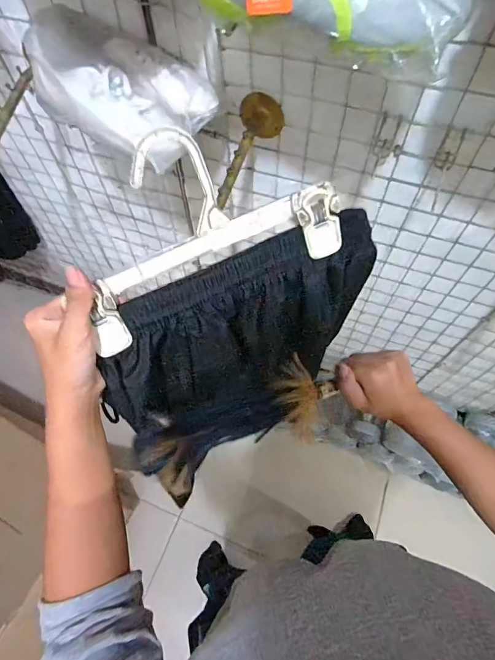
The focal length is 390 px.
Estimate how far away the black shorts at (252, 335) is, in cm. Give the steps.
Edge pixels: (97, 361), (374, 264)
Physical span across the view: about 29.4 cm
Apparent span = sqrt((374 - 97)^2 + (361 - 264)^2) = 293 px
Distance = focal length * physical span / apparent span = 390 * 29.4 / 293 = 39.1 cm
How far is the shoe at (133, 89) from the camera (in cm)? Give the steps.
Edge pixels: (23, 37), (204, 126)
Physical span across the view: about 27.6 cm
Apparent span = sqrt((204 - 23)^2 + (126 - 37)^2) = 202 px
Distance = focal length * physical span / apparent span = 390 * 27.6 / 202 = 53.3 cm
